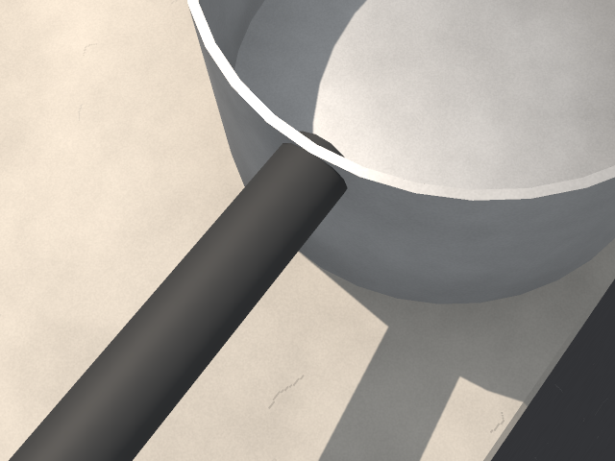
- sensor-to-pixel x=330, y=158 distance: 0.259m
- pixel x=330, y=158 → pixel x=51, y=419 length: 0.096m
- pixel x=51, y=419 vs pixel x=16, y=431 nearer: Pixel x=51, y=419
- measured depth of pixel x=593, y=123: 0.363m
- pixel x=86, y=262 distance from viewpoint: 0.352m
- straight-line distance pixel x=593, y=123 to pixel x=291, y=374: 0.144m
- pixel x=291, y=374 depth: 0.335m
